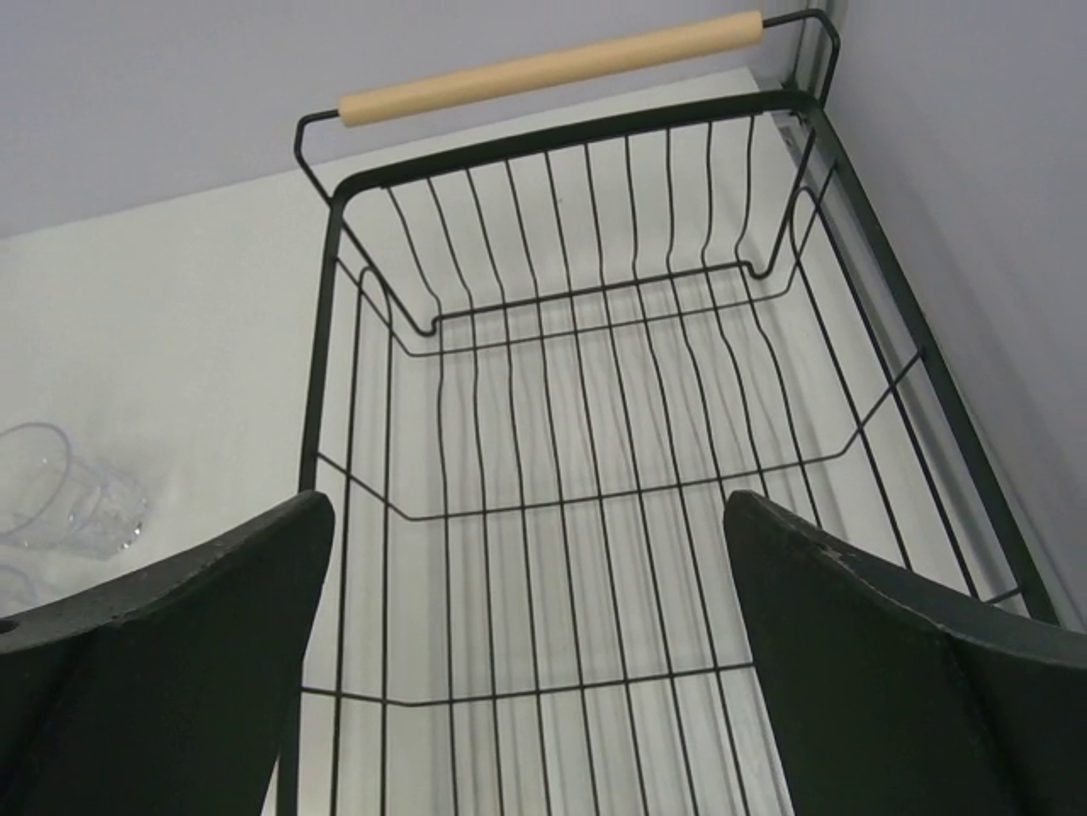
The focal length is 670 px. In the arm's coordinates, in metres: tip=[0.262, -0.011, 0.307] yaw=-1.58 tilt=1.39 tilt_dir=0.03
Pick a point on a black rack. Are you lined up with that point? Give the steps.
Black rack: at (561, 364)
Where the gripper would land, going straight down: (608, 684)
Offset right in the picture ≈ -0.026 m
Offset up in the picture ≈ 0.230 m
Picture right, in the arm's axes = (cos(yaw), sin(yaw)) = (cos(-1.58), sin(-1.58)) = (-0.009, -1.000)
Picture up, in the arm's axes = (-sin(yaw), cos(yaw)) = (1.000, -0.009)
Move = offset right × picture right + offset up × picture up = -0.026 × (-0.009, -1.000) + 0.230 × (1.000, -0.009) = (0.230, 0.024) m
Target = tip + move = (0.262, -0.011) + (0.230, 0.024) = (0.492, 0.013) m
Distance to move = √(0.230² + 0.024²) = 0.231 m
Lined up (within 0.02 m)? 0.231 ≥ 0.02, so no
